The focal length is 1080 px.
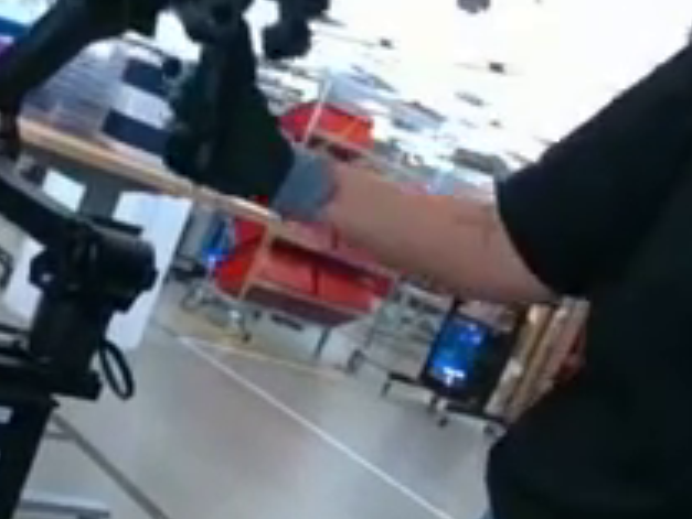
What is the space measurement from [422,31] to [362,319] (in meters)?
1.691

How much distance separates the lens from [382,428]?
536.3 cm

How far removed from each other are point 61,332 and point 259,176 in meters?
0.264

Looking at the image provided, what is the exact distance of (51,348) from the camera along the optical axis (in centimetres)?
91.8

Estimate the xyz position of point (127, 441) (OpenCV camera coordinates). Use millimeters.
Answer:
(-810, 670, 3877)

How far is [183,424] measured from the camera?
4.376 metres

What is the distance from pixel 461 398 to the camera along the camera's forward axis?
20.175 ft

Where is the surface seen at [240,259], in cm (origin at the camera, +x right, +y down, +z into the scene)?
(-58.9, 0.3, 587.7)

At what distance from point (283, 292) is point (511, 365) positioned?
1.366 meters

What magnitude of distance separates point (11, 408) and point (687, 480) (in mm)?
529

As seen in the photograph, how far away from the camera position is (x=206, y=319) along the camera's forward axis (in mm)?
5824

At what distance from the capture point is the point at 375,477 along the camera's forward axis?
15.713 ft

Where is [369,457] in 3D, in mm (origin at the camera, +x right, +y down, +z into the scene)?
(96, 918, 4986)

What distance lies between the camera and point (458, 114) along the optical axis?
4.943 m

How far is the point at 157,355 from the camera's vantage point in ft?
16.620

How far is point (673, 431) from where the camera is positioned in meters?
0.654
